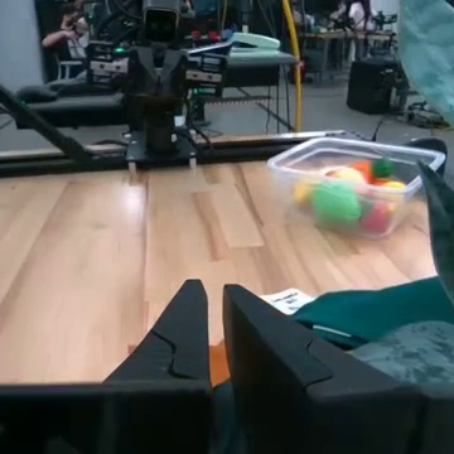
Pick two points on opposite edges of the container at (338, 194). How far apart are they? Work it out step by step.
Physical size ≈ 14.8 cm
Opposite edges: (276, 177), (413, 195)
Size in pixels = √((413 − 276)² + (195 − 177)²) = 138 px
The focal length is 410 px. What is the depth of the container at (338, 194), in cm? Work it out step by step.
Distance = focal length × physical size / size in pixels = 410 × 14.8 / 138 = 44.0 cm
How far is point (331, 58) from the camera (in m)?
5.567
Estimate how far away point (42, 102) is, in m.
1.075
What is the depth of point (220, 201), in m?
0.586
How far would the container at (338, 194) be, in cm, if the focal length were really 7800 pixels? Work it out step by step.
Distance = focal length × physical size / size in pixels = 7800 × 14.8 / 138 = 836.5 cm
